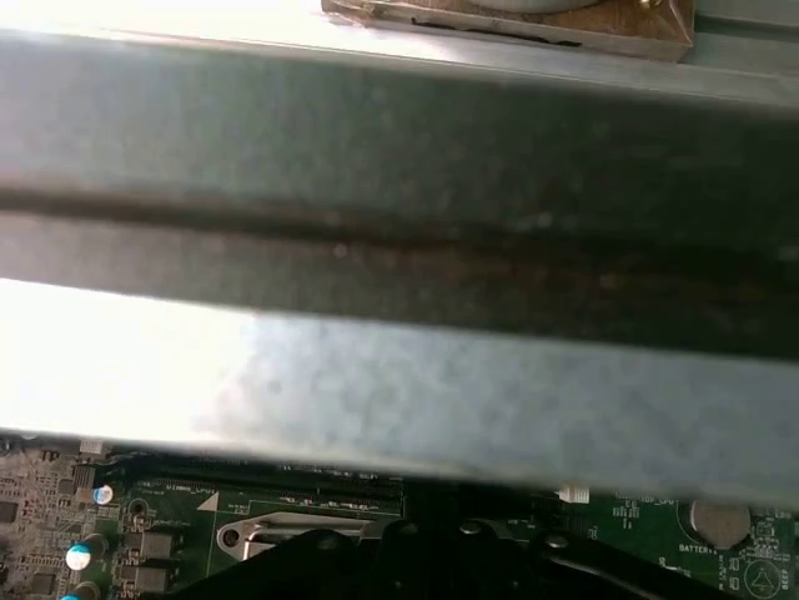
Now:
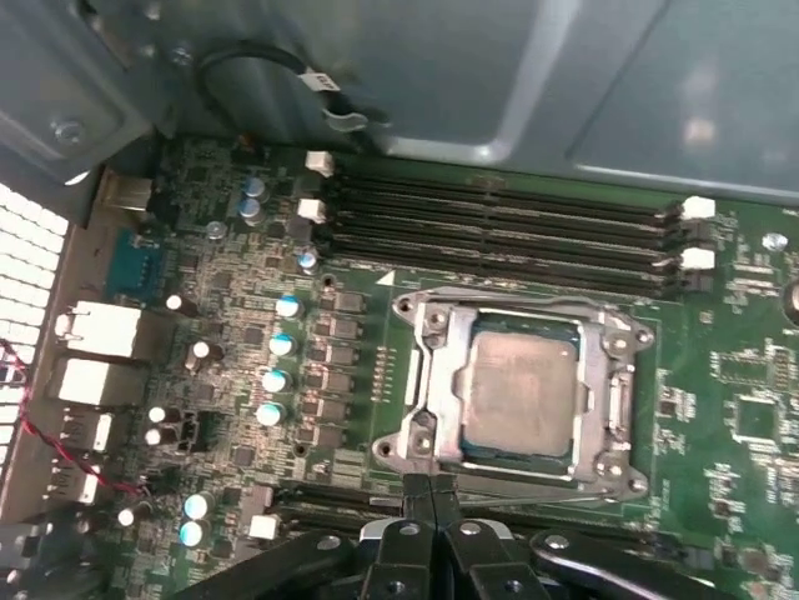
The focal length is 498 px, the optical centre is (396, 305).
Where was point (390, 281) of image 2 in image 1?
[213, 506]
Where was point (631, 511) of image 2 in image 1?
out of view
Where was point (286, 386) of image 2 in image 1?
out of view
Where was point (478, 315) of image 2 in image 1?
hidden
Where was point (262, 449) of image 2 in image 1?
out of view
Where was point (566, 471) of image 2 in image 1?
out of view
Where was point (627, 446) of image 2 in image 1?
out of view
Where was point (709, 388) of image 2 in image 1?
out of view
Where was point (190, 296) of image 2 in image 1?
out of view
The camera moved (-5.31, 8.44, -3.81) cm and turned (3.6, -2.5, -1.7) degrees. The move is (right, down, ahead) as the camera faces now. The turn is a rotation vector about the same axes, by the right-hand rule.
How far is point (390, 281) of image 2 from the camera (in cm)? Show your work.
Match in image 1: (213, 506)
Lens distortion: small
Without the rotation = (213, 506) rotated by (-3.6, 2.5, 1.7) degrees = (226, 535)
Parallax in y = 535 - 281 = 254 px
Pixels from centre = 535 - 305 = 230 px
Depth = (focal length * move down - pixels from centre * move ahead) / parallax = (498 * 8.44 - 230 * (-3.81)) / 254 = (4203.12 - (-876.3)) / 254 = 5079.42 / 254 = 20.0 cm
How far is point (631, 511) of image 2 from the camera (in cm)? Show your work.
Match in image 1: out of view, so can't triangulate
Depth by eye ~ 18.2 cm
